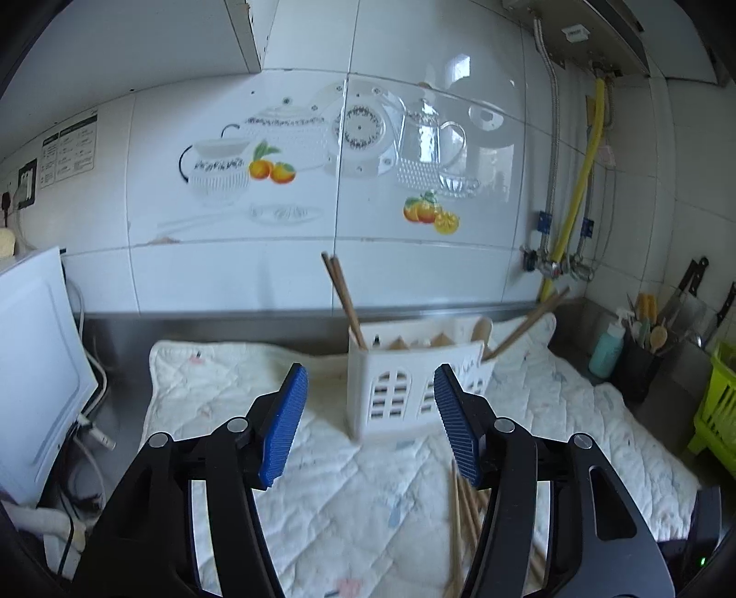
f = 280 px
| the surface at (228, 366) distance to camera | 379 millimetres |
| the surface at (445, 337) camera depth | 360 millimetres |
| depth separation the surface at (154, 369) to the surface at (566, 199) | 139 millimetres |
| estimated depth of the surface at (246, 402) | 362 millimetres |
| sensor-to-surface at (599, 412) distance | 346 millimetres |
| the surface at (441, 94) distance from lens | 349 millimetres |
